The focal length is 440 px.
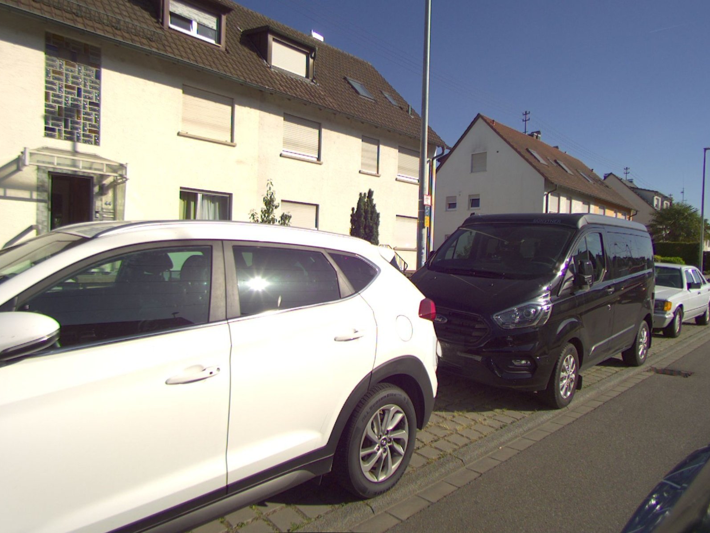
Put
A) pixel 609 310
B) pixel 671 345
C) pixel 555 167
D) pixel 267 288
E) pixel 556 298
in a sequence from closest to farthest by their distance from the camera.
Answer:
pixel 267 288
pixel 556 298
pixel 609 310
pixel 671 345
pixel 555 167

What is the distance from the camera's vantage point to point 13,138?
8.84 meters

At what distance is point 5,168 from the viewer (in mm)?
8758

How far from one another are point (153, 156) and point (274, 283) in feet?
33.0

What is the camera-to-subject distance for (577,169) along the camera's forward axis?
114 ft

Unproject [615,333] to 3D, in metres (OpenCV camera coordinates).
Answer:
(3.22, 0.80, 5.74)

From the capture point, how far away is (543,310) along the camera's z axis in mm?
4463

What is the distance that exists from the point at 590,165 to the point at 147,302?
46086mm

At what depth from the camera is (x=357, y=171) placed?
16065 millimetres

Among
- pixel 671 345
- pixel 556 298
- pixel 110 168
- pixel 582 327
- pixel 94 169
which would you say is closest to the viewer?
pixel 556 298

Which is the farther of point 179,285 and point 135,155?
point 135,155

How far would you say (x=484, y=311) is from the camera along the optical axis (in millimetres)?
4456

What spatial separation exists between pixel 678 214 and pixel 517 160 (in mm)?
13329

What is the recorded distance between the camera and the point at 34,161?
29.2ft

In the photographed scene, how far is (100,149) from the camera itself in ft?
33.0

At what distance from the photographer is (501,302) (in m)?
4.33

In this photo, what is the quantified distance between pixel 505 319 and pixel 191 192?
10.0 metres

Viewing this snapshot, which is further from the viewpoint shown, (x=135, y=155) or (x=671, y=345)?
(x=135, y=155)

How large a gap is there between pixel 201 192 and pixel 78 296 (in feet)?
31.9

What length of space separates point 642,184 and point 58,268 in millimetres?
58886

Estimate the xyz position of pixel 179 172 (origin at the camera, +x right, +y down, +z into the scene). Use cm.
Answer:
(-470, -243, 1142)

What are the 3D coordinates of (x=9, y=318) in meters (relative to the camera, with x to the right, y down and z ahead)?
(-2.17, 0.31, 2.62)

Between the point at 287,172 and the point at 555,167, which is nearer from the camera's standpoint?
the point at 287,172
